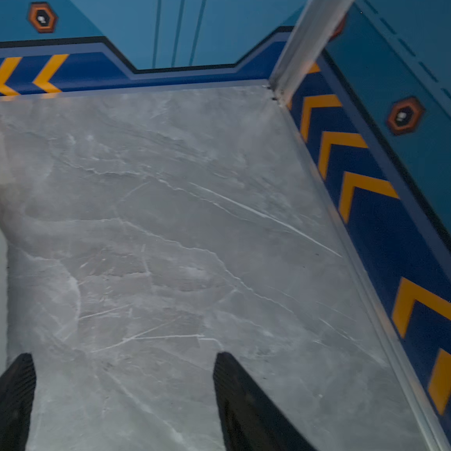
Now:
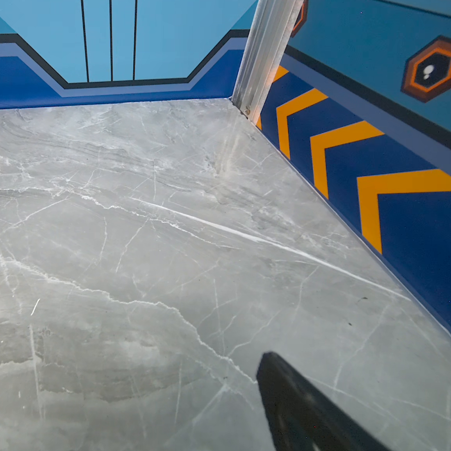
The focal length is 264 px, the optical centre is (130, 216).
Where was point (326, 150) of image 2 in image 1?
[331, 145]
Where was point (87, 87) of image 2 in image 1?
[152, 72]
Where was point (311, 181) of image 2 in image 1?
[317, 165]
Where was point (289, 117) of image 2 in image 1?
[312, 109]
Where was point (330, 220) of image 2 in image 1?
[314, 205]
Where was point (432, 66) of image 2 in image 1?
[404, 114]
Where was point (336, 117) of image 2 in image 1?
[343, 123]
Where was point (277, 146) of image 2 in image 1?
[299, 130]
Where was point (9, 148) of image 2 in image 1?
[105, 136]
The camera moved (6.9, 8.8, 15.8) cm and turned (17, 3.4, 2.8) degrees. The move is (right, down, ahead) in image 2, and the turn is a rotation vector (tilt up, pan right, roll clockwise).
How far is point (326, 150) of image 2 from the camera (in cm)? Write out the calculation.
Same point in image 1: (331, 145)
Lens distortion: small
With the camera's turn undone = (331, 145) rotated by (-17, -3.4, -2.8) degrees = (299, 218)
Disparity in y = 218 - 150 = 68 px
Pixels from centre = 218 - 216 = 2 px
Depth = (focal length × move down - pixels from centre × move ahead) / disparity = (264 × 8.8 - 2 × 15.8) / 68 = (2323.2 - 31.6) / 68 = 2291.6 / 68 = 33.7 cm
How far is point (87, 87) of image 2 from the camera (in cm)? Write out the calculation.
Same point in image 1: (152, 72)
Lens distortion: small, but non-square pixels can throw off triangulation
Depth ≈ 41.6 cm
